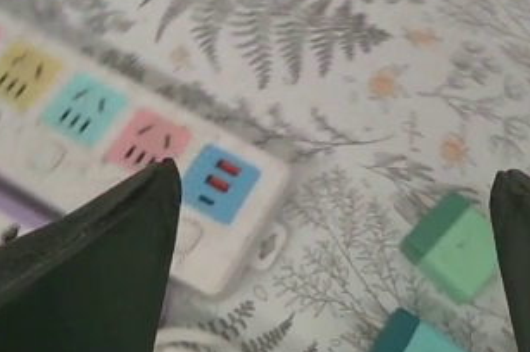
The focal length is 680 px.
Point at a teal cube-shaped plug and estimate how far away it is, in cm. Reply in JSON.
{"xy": [451, 245], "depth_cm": 34.8}
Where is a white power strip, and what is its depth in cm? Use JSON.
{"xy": [33, 111], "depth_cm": 35.9}
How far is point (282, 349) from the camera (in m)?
0.345
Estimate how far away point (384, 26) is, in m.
0.437
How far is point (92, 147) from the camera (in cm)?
35.3
